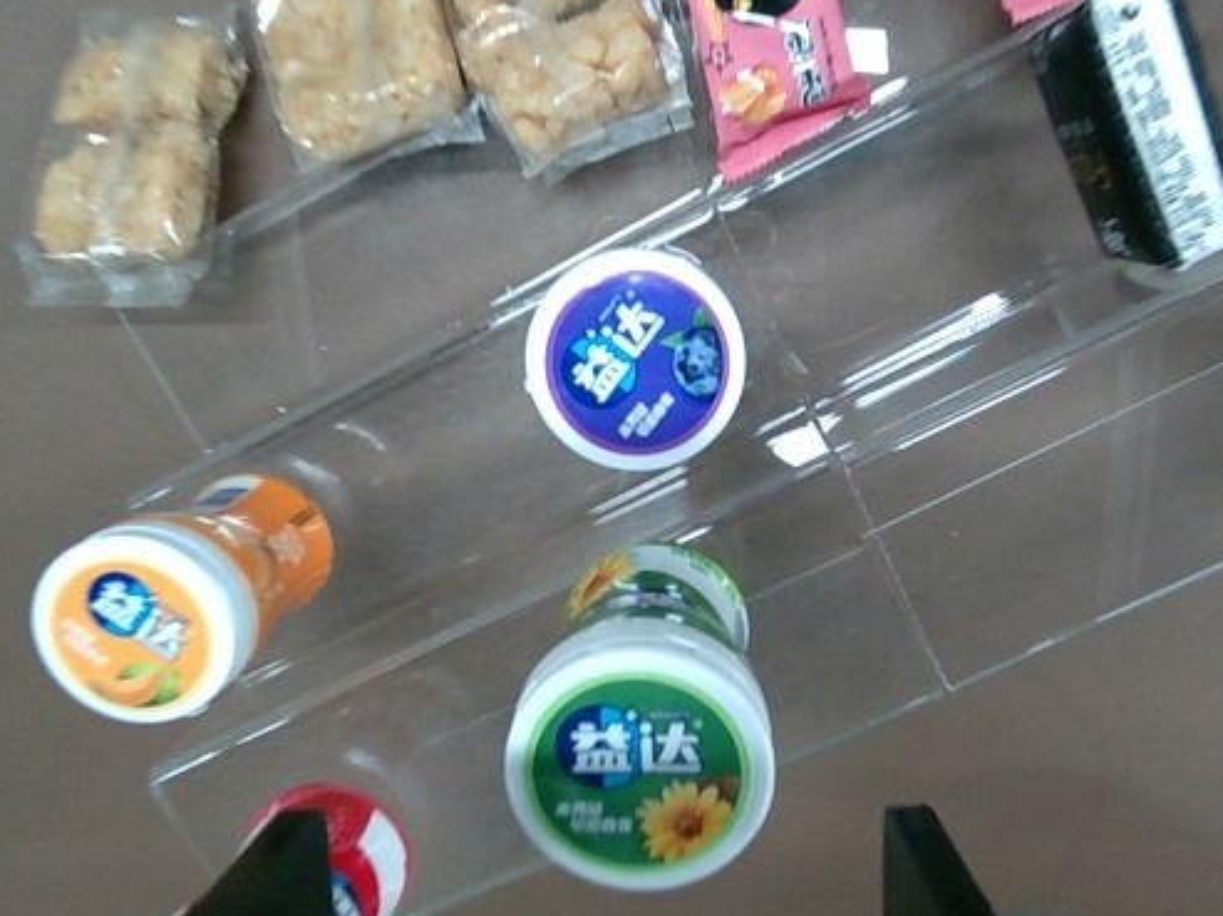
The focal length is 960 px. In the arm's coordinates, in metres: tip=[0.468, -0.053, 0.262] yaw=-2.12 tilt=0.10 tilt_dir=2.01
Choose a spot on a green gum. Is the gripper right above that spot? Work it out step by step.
Green gum: at (643, 750)
Going straight down, the gripper lands at: (637, 722)
Error right in the image ≈ 0.001 m
Error up in the image ≈ -0.005 m
Image right, in the arm's axes = (cos(yaw), sin(yaw)) = (cos(-2.12), sin(-2.12)) = (-0.522, -0.853)
Image up, in the arm's axes = (-sin(yaw), cos(yaw)) = (0.853, -0.522)
Move = error right × image right + error up × image up = 0.001 × (-0.522, -0.853) + (-0.005) × (0.853, -0.522) = (-0.005, 0.002) m
Goal = tip + move = (0.468, -0.053) + (-0.005, 0.002) = (0.463, -0.051) m
Distance to move = √((-0.005)² + 0.002²) = 0.005 m
Lined up (within 0.02 m)? 0.005 < 0.02, so yes
